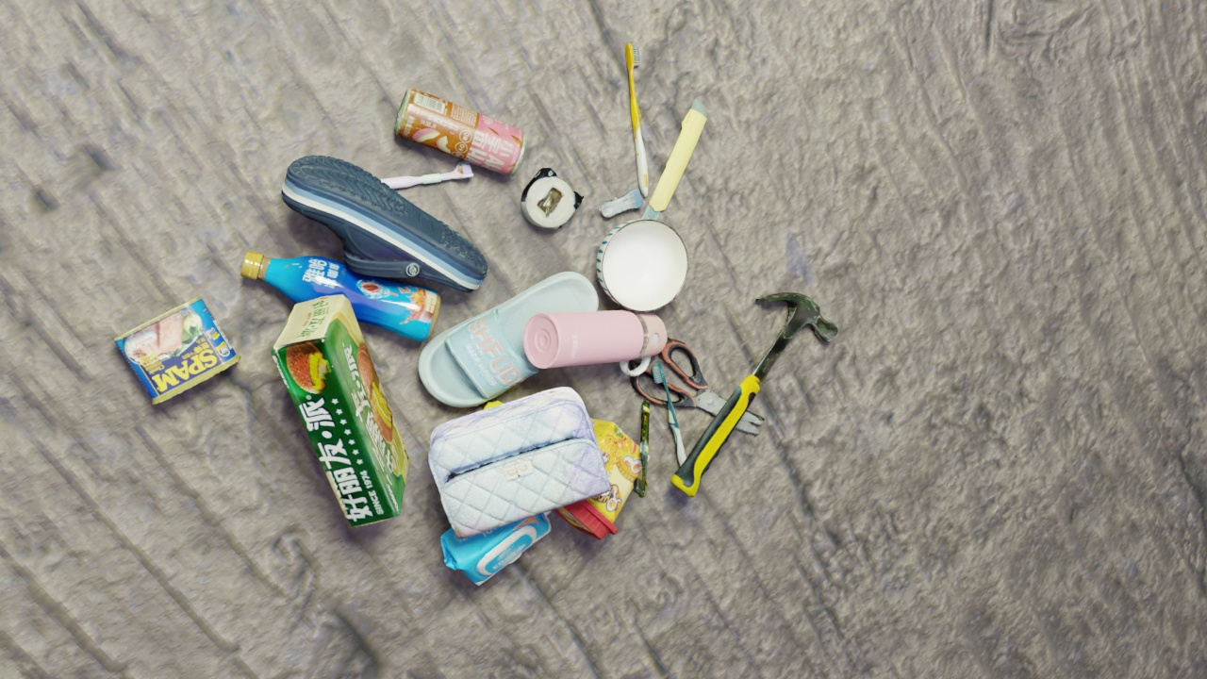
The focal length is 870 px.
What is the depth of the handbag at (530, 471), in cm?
99.5
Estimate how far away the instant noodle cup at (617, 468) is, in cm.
111.3
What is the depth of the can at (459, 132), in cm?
101.3
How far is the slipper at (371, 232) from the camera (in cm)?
98.0
